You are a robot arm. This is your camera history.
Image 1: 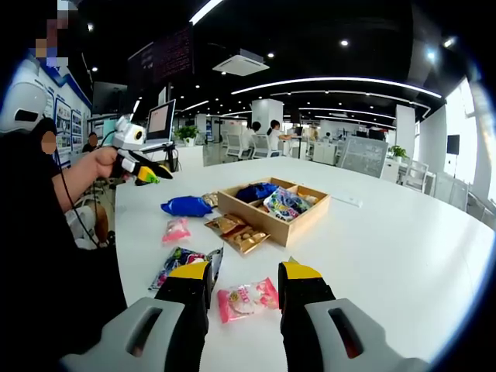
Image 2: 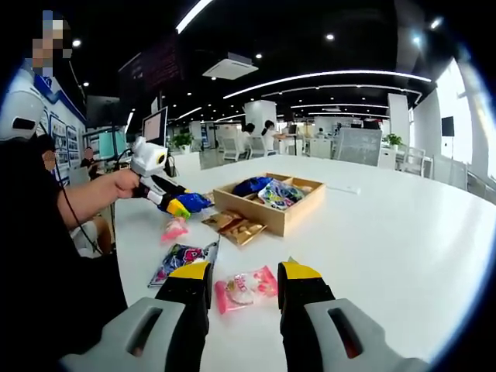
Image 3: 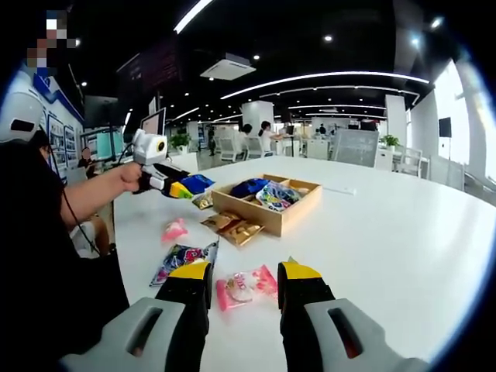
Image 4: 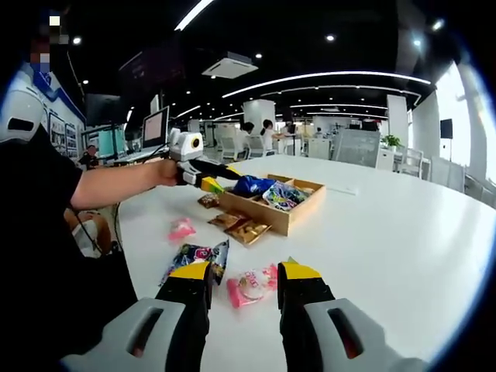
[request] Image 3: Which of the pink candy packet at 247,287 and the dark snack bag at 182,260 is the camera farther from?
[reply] Given the pink candy packet at 247,287 and the dark snack bag at 182,260, the farther one from the lens is the dark snack bag.
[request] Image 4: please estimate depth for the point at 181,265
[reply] The distance from the camera to the point at 181,265 comes out to 19.9 cm.
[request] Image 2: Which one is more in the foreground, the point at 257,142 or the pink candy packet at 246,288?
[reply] Between the point at 257,142 and the pink candy packet at 246,288, the one more in the foreground is the pink candy packet at 246,288.
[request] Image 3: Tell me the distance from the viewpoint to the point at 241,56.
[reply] The distance from the camera to the point at 241,56 is 250.4 cm.
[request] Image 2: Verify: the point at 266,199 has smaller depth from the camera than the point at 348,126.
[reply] yes
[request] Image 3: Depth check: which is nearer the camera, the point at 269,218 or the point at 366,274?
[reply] Between the point at 269,218 and the point at 366,274, the one that comes first in depth is the point at 366,274.
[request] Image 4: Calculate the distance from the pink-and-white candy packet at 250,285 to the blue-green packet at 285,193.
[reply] The distance separating the pink-and-white candy packet at 250,285 and the blue-green packet at 285,193 is roughly 22.6 cm.
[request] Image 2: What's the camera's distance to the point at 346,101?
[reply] The point at 346,101 is at a depth of 449.7 cm.
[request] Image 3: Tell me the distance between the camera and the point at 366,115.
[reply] The distance between the lens and the point at 366,115 is 426.8 cm.
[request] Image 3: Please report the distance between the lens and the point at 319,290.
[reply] From the lens, the point at 319,290 is about 6.7 cm away.
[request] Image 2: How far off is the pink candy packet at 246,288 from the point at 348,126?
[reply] The point at 348,126 and the pink candy packet at 246,288 are 621.0 cm apart.
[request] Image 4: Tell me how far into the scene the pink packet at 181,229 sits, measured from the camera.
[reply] Measured from the camera, the pink packet at 181,229 is 28.1 cm away.
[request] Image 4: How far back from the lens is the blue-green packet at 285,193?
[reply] The blue-green packet at 285,193 lies at roughly 34.4 cm from the camera.
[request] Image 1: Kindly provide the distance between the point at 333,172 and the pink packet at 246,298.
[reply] The 3D distance between the point at 333,172 and the pink packet at 246,298 comes to 87.3 cm.
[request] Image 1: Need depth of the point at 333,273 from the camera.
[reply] The distance from the camera to the point at 333,273 is 19.2 cm.
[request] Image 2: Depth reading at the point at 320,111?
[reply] The scene depth at the point at 320,111 is 497.5 cm.
